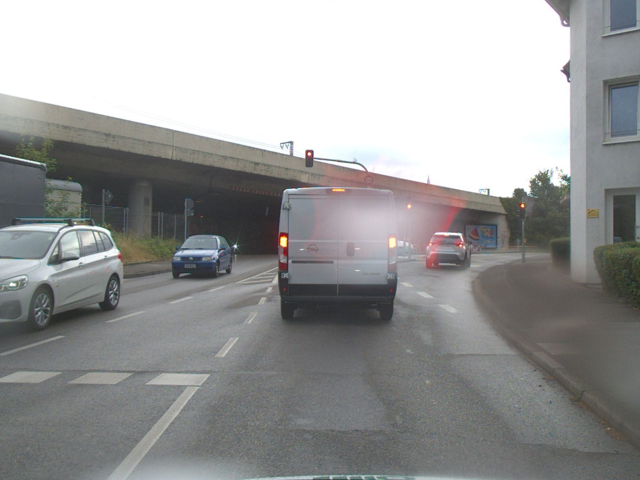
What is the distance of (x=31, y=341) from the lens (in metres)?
9.45

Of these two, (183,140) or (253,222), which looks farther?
(253,222)

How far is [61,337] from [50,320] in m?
1.32

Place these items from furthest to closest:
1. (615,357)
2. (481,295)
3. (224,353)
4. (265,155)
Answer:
(265,155), (481,295), (224,353), (615,357)

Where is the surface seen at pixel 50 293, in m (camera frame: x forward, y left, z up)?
(10.22, 4.23, -0.80)

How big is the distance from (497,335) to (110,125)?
31702mm

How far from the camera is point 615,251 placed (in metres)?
13.0

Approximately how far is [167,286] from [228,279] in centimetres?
289

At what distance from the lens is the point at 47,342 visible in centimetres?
868

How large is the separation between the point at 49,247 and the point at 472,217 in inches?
2624

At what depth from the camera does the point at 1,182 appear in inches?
609

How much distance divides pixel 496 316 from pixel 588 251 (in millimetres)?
7306

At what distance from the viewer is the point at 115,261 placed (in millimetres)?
12853

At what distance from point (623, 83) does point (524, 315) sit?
8981mm

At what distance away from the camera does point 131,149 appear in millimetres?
37870

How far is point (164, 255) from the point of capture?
32.5 meters

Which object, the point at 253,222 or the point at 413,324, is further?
the point at 253,222

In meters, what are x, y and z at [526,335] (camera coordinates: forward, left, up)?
(8.99, -2.89, -1.28)

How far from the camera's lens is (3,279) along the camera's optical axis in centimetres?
985

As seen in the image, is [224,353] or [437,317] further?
[437,317]

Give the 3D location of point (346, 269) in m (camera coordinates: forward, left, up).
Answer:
(10.82, -0.45, -0.47)

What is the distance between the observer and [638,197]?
53.8 ft

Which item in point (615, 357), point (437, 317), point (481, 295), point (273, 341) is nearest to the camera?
point (615, 357)
